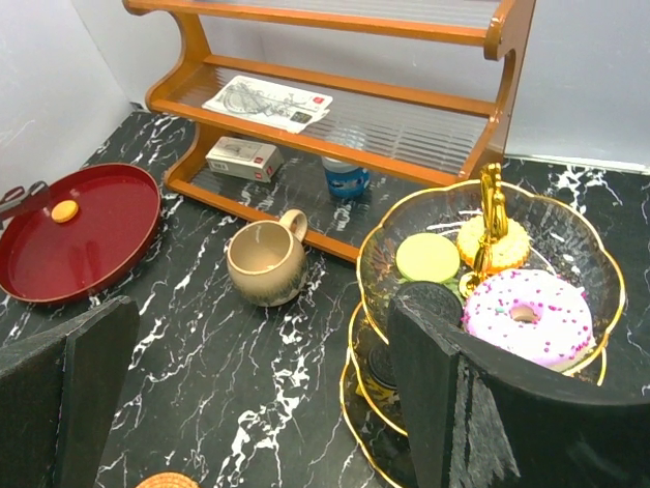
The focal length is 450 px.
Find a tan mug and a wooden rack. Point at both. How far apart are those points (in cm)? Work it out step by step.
Tan mug: pixel (261, 249), depth ≈ 59.1 cm
Wooden rack: pixel (435, 132), depth ≈ 51.8 cm
Offset across the image ≈ 24.5 cm
Depth offset = 59.1 - 51.8 = 7.3 cm
Distance = sqrt(offset across the image^2 + depth offset^2) = sqrt(24.5^2 + 7.3^2) = 25.6 cm
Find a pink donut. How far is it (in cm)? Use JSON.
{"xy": [527, 310], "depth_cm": 27.1}
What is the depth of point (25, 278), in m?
0.741
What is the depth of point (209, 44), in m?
0.752
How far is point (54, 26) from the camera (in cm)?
83.5
